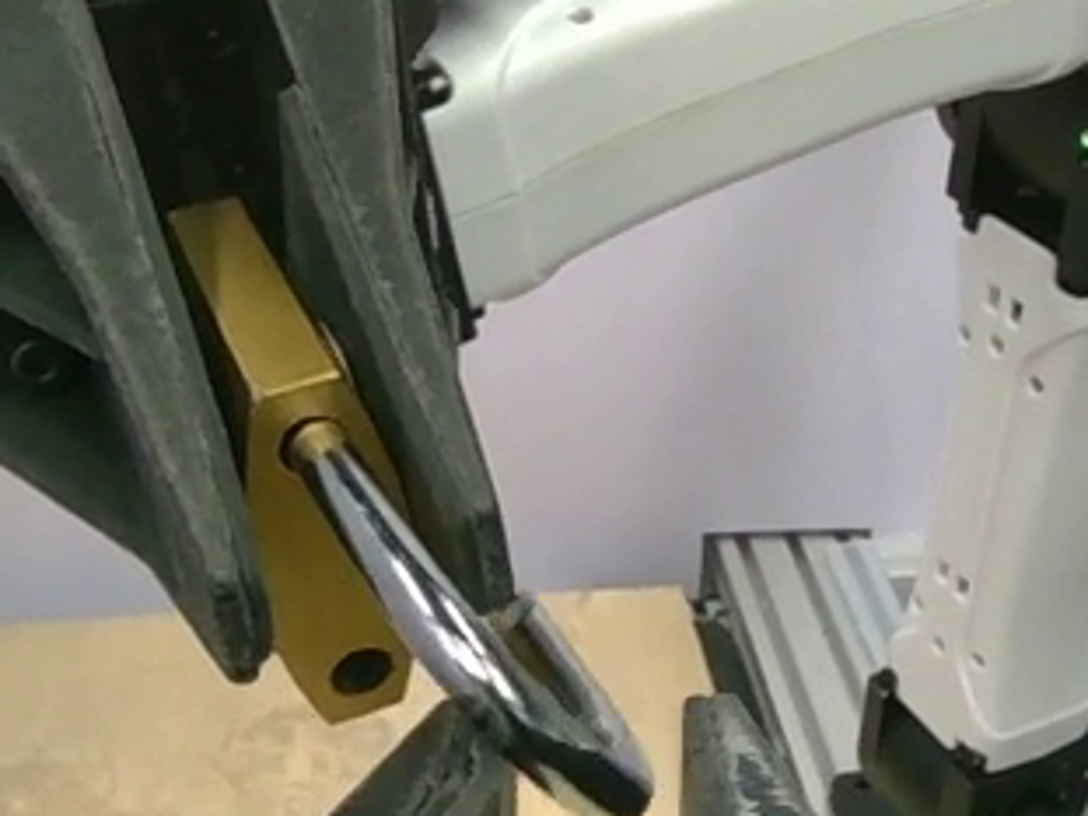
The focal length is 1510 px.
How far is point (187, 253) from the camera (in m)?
0.160
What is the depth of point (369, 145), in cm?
15.6
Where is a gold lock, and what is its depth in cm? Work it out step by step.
Position in the image: (337, 639)
Edge pixels: (246, 214), (370, 710)
Size in pixels = √((370 - 246)² + (710 - 214)²) = 511 px
True size ≈ 5.6 cm
Depth = focal length × true size / size in pixels = 1510 × 5.6 / 511 = 16.5 cm
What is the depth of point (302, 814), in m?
0.687
